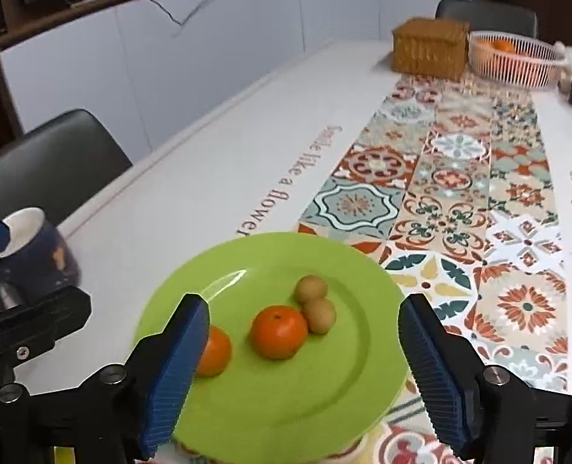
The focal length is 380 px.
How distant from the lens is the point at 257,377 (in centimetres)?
26.8

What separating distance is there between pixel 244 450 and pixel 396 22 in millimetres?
1867

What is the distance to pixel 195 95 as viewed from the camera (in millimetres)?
1267

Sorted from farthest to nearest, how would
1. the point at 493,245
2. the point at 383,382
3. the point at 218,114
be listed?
1. the point at 218,114
2. the point at 493,245
3. the point at 383,382

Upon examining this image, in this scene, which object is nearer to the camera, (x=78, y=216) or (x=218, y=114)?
(x=78, y=216)

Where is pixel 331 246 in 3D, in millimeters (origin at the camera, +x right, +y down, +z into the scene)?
(41, 13, 344)

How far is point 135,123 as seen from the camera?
1078mm

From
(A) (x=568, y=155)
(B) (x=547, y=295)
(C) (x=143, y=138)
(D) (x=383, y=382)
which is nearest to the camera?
(D) (x=383, y=382)

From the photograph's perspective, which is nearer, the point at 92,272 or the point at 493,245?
the point at 493,245

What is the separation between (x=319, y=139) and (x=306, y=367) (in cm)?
36.1

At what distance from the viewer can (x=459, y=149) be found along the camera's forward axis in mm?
490

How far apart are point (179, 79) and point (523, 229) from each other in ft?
3.796

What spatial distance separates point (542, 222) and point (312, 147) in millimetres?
325

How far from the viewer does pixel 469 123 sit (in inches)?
21.62

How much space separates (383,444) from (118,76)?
3.619 ft

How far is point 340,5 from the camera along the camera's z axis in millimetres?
1655

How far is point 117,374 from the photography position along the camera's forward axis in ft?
0.261

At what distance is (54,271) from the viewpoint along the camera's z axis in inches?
12.38

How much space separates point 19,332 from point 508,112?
72.5cm

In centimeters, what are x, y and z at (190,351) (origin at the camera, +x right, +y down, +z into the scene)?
(-2.8, 3.6, 10.6)

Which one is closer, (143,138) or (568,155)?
(568,155)

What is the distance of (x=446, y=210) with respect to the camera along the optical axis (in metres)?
0.393

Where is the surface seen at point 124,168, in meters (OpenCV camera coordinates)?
(-0.262, -0.099, 0.567)
